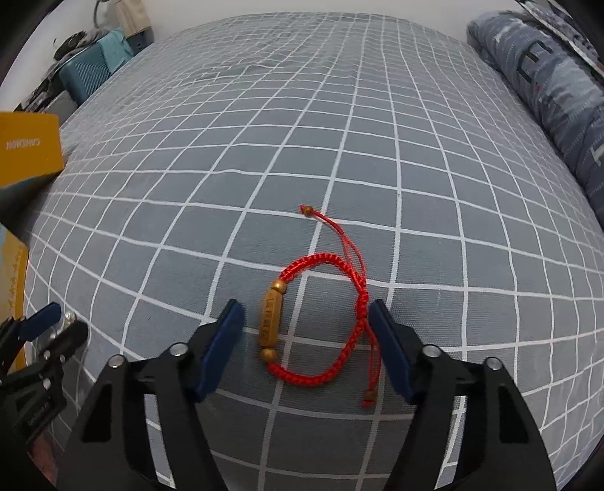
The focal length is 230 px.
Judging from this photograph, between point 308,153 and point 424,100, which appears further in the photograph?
point 424,100

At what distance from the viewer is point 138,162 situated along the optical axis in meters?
0.188

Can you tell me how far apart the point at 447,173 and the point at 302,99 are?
185mm

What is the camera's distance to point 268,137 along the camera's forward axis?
0.193 meters

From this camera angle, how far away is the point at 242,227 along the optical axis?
140 millimetres

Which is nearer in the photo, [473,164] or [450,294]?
[450,294]

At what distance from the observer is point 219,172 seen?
6.65 inches

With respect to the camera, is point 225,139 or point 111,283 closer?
point 111,283

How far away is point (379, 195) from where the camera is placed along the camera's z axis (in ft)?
0.502

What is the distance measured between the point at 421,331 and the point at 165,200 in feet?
0.645

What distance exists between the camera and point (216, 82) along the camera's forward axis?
0.295 metres

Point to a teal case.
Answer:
(90, 72)

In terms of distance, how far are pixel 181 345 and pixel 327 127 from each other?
0.690 ft

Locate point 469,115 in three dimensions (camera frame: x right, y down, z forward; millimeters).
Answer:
(247, -201, 251)

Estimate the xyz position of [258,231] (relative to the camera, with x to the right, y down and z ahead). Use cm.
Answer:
(-3.1, -0.9, 13.8)

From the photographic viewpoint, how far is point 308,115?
8.49 inches

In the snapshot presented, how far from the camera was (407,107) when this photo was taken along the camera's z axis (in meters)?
0.242

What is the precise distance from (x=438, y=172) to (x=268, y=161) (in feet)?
0.468

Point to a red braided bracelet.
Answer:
(324,321)
